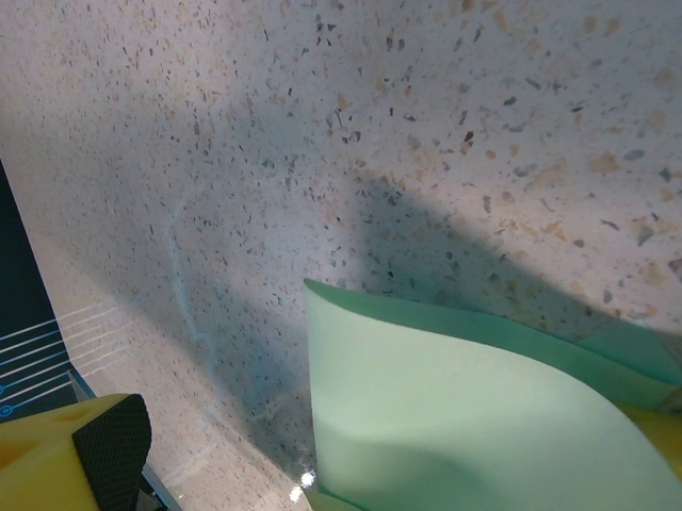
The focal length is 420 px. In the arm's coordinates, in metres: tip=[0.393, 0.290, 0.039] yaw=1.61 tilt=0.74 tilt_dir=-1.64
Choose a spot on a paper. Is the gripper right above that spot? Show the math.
Paper: at (432, 421)
Going straight down, the gripper lands at: (388, 383)
Error right in the picture ≈ 0.011 m
Error up in the picture ≈ -0.008 m
Picture right, in the arm's axes = (cos(yaw), sin(yaw)) = (cos(1.61), sin(1.61)) = (-0.039, 0.999)
Picture up, in the arm's axes = (-sin(yaw), cos(yaw)) = (-0.999, -0.039)
Move = error right × picture right + error up × picture up = 0.011 × (-0.039, 0.999) + (-0.008) × (-0.999, -0.039) = (0.008, 0.011) m
Goal = tip + move = (0.393, 0.290) + (0.008, 0.011) = (0.401, 0.301) m
Distance to move = √(0.008² + 0.011²) = 0.014 m
Lined up (within 0.02 m)? 0.014 < 0.02, so yes
